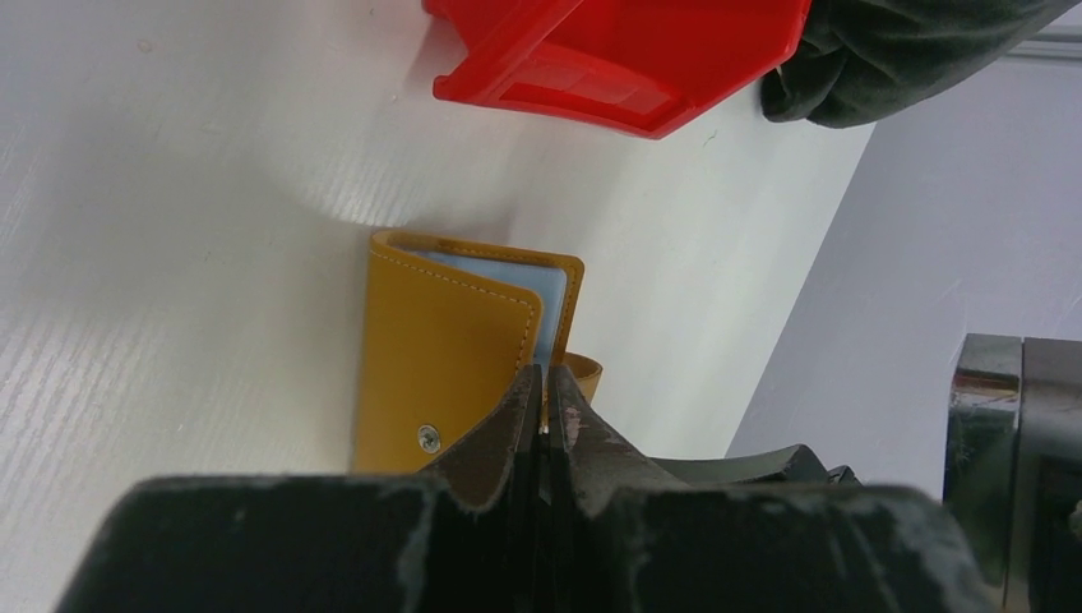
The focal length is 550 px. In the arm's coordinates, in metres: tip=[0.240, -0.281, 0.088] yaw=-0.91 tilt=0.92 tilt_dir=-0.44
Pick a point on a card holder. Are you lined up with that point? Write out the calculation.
Card holder: at (467, 300)
Spot straight below the gripper: (474, 342)
Error right in the picture ≈ 0.001 m
Error up in the picture ≈ 0.012 m
Picture right, in the arm's axes = (cos(yaw), sin(yaw)) = (cos(-0.91), sin(-0.91)) = (0.614, -0.790)
Picture up, in the arm's axes = (-sin(yaw), cos(yaw)) = (0.790, 0.614)
Move = error right * picture right + error up * picture up = 0.001 * (0.614, -0.790) + 0.012 * (0.790, 0.614) = (0.010, 0.007) m
Target = tip + move = (0.240, -0.281) + (0.010, 0.007) = (0.250, -0.274) m
Length of the move = sqrt(0.010^2 + 0.007^2) = 0.012 m
Lined up (within 0.02 m)? 0.012 < 0.02, so yes
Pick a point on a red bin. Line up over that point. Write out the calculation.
Red bin: at (622, 79)
Spot straight below the gripper: (474, 342)
Error right in the picture ≈ 0.078 m
Error up in the picture ≈ 0.065 m
Picture right, in the arm's axes = (cos(yaw), sin(yaw)) = (cos(-0.91), sin(-0.91)) = (0.614, -0.790)
Picture up, in the arm's axes = (-sin(yaw), cos(yaw)) = (0.790, 0.614)
Move = error right * picture right + error up * picture up = 0.078 * (0.614, -0.790) + 0.065 * (0.790, 0.614) = (0.099, -0.022) m
Target = tip + move = (0.240, -0.281) + (0.099, -0.022) = (0.339, -0.303) m
Length of the move = sqrt(0.099^2 + (-0.022)^2) = 0.101 m
Lined up before the move (within 0.02 m)? 0.101 >= 0.02, so no
